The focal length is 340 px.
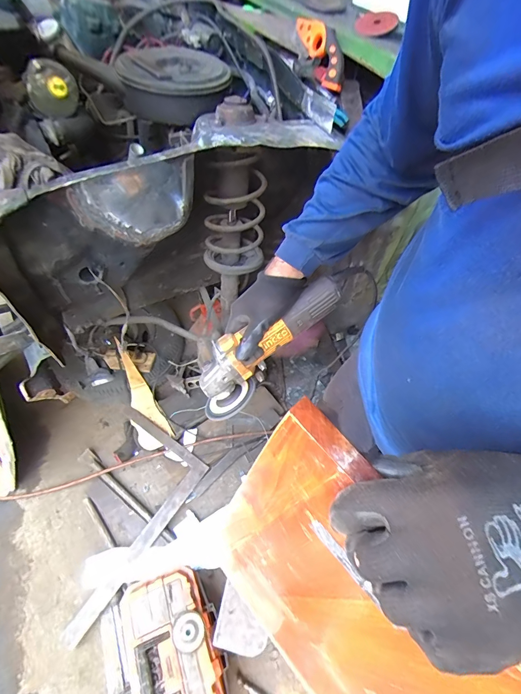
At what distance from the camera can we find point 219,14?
1.031 meters

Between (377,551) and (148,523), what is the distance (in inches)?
45.39

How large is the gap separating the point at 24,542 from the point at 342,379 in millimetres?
1197

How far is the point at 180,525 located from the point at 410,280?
1.136 m

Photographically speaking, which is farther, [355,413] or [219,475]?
[219,475]

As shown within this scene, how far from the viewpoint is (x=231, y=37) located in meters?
1.018

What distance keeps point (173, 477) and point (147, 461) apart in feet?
0.410

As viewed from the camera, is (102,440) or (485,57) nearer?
(485,57)

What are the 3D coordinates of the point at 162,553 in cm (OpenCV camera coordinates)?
(-31.4, 66.3, 109.8)

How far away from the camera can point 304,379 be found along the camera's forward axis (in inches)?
60.99

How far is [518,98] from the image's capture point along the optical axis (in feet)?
0.585

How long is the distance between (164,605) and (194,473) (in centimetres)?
41.0

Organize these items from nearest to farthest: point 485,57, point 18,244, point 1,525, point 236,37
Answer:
point 485,57, point 18,244, point 236,37, point 1,525

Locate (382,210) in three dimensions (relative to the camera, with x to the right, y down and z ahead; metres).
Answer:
(0.155, -0.174, 0.437)

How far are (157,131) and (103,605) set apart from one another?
1.335 m

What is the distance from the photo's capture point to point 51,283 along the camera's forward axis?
1.921 ft

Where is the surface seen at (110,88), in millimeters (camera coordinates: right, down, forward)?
(-405, -697, 920)

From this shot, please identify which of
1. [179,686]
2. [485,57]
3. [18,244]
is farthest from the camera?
[179,686]

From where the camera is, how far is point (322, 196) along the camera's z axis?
457mm

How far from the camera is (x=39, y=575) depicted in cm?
108.4

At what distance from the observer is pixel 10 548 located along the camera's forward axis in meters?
1.117

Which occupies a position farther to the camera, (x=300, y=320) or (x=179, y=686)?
(x=179, y=686)

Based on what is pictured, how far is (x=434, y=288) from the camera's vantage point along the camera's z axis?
11.39 inches
